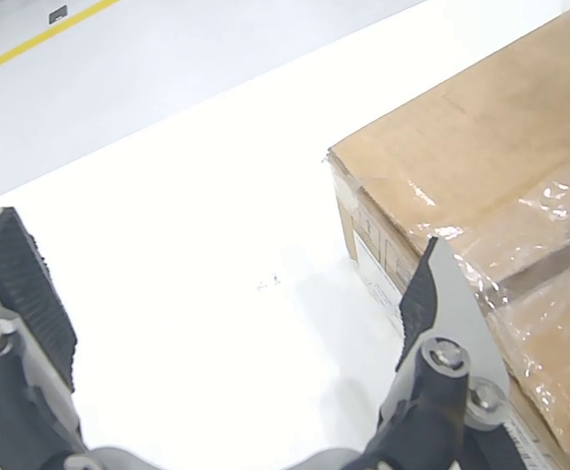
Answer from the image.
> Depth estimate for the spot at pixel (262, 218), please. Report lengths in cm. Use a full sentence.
The spot at pixel (262, 218) lies at roughly 42.4cm from the camera.
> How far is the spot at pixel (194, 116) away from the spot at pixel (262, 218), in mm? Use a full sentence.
Measured point to point, the spot at pixel (194, 116) and the spot at pixel (262, 218) are 192mm apart.
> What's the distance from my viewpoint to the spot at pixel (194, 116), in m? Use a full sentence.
In camera coordinates, the spot at pixel (194, 116) has a depth of 0.513m.
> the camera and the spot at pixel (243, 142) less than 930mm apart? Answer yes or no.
yes
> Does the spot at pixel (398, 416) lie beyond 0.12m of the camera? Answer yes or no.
no
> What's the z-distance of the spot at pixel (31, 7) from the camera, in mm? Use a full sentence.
The distance from the camera to the spot at pixel (31, 7) is 1997mm.
